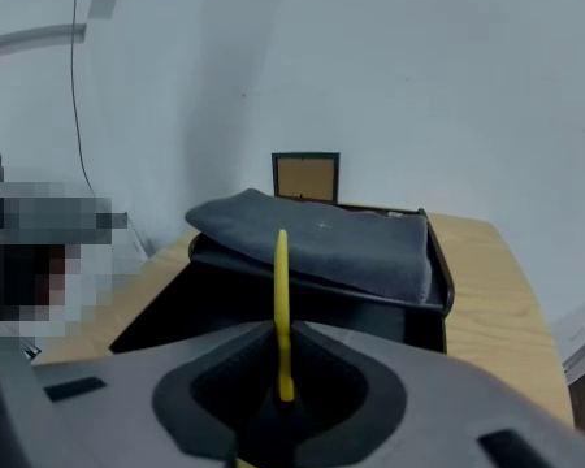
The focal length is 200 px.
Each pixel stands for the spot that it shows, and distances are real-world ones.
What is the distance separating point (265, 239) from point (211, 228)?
6.4 centimetres

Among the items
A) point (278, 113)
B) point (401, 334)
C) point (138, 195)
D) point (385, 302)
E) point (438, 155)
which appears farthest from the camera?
point (138, 195)

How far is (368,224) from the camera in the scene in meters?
0.195

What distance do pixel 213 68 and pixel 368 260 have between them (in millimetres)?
518

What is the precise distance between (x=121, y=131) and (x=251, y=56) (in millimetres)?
692

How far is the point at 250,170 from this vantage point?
0.465 m

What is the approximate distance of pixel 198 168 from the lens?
20.74 inches

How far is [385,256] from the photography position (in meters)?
0.142

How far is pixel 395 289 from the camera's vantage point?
0.125 meters

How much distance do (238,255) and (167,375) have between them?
0.138 m

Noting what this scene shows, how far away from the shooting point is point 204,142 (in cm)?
47.2

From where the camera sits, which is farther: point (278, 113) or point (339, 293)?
point (278, 113)

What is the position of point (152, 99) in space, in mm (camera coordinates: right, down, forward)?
(-438, -425, 458)

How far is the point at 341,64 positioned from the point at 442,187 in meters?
0.291

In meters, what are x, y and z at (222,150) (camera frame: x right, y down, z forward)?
(-0.178, -0.217, 0.463)

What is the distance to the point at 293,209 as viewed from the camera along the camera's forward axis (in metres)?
0.234

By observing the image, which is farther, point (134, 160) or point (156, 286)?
point (134, 160)

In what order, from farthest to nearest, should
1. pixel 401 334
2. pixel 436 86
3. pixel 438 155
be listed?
pixel 438 155, pixel 436 86, pixel 401 334

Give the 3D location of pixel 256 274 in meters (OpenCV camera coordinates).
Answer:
(-0.031, 0.036, 0.170)

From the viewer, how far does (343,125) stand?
0.334 metres

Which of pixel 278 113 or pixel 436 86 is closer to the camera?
pixel 436 86

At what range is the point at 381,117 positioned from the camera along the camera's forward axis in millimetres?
301

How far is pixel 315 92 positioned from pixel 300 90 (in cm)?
3.0
